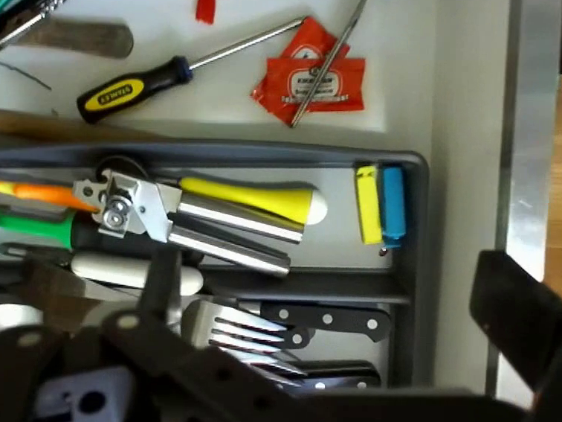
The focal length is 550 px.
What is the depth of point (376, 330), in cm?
40.7
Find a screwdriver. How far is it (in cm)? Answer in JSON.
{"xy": [130, 88], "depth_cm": 42.5}
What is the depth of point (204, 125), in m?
0.446
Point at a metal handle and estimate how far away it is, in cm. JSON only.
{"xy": [268, 263], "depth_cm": 42.3}
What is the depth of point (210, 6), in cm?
43.2
